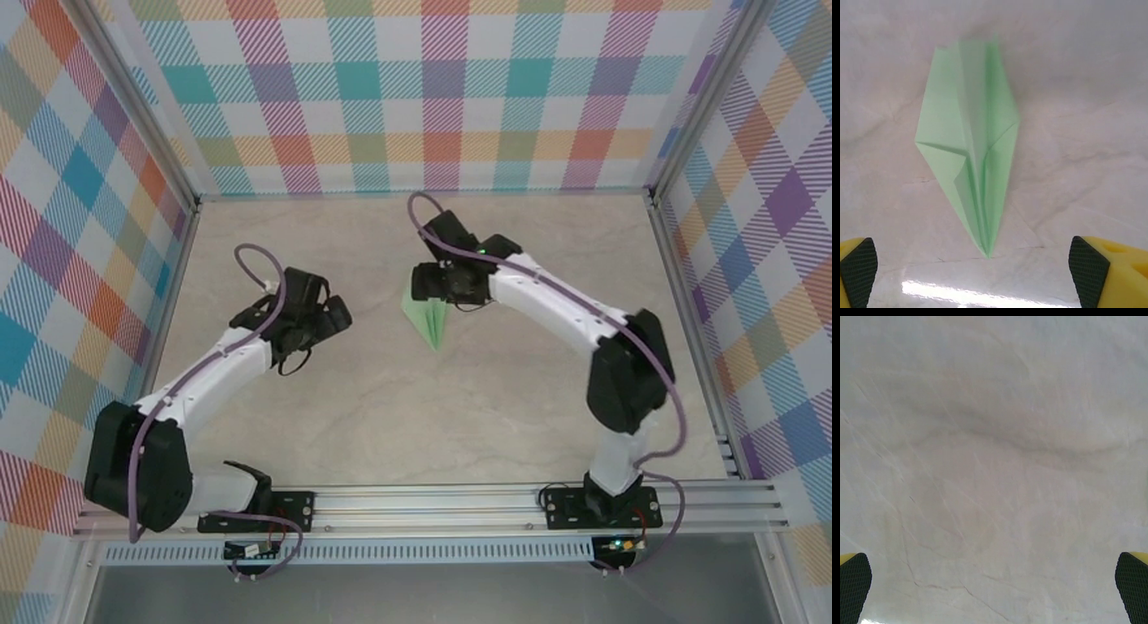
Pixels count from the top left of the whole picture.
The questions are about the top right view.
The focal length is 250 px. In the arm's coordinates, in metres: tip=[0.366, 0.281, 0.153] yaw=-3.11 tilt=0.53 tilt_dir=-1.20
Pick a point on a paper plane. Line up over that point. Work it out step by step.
Paper plane: pixel (970, 154)
Going straight down, the gripper lands at: (1002, 197)
Gap right in the picture ≈ -0.030 m
Gap up in the picture ≈ 0.041 m
Picture right, in the arm's axes = (cos(yaw), sin(yaw)) = (cos(-3.11), sin(-3.11)) = (-1.000, -0.032)
Picture up, in the arm's axes = (-sin(yaw), cos(yaw)) = (0.032, -1.000)
Move = gap right × picture right + gap up × picture up = -0.030 × (-1.000, -0.032) + 0.041 × (0.032, -1.000) = (0.031, -0.040) m
Target = tip + move = (0.366, 0.281) + (0.031, -0.040) = (0.397, 0.241) m
Length of the move = √(0.031² + (-0.040)²) = 0.051 m
Already lined up (within 0.02 m)? 0.051 ≥ 0.02, so no
